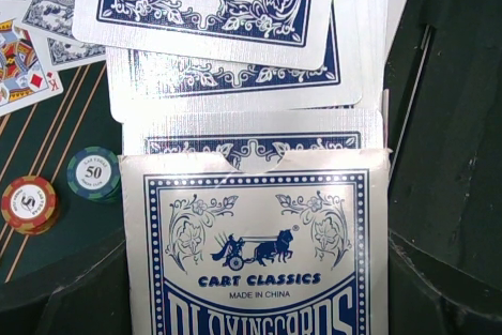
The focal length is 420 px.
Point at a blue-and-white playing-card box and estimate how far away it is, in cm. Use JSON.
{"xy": [254, 307], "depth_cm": 9.9}
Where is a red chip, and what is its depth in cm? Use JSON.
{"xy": [29, 203], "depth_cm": 31.3}
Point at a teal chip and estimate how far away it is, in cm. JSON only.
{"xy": [93, 173], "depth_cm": 31.3}
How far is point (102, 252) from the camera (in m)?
0.101
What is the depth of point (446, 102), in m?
0.371
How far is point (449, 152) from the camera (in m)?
0.362
